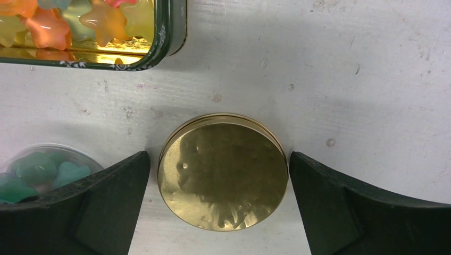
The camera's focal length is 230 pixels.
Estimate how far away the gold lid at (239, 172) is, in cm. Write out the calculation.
Physical size ≈ 8.0 cm
Edge pixels: (157, 172), (287, 172)
Size in the image = 287 - 157 = 130 px
Distance = focal length × physical size / size in the image = 230 × 8.0 / 130 = 14.2 cm
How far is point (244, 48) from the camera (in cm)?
12.6
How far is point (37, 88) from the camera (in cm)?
13.3
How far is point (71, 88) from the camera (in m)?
0.133
